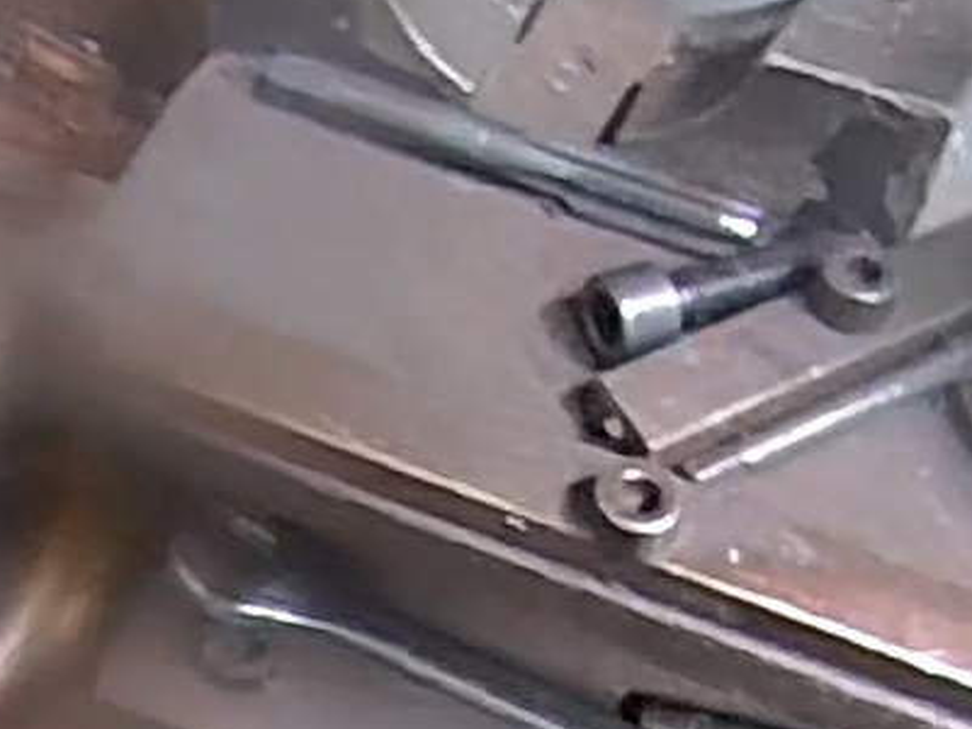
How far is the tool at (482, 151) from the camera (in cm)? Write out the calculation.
Edge pixels: (254, 63), (761, 242)
Physical size across the view: about 9.1 cm
Size in the image = sqrt((761 - 254)^2 + (242 - 63)^2) = 538 px
Focal length: about 1660 px
Distance = focal length * physical size / size in the image = 1660 * 9.1 / 538 = 28.1 cm
